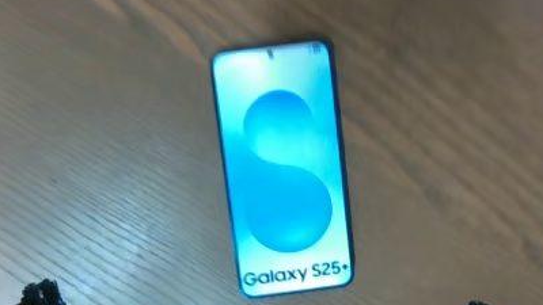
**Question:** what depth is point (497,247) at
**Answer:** 30.2 centimetres or so.

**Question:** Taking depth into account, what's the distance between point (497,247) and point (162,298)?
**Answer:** Roughly 23.0 centimetres.

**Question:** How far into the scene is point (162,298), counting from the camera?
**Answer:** Its depth is about 28.4 centimetres.

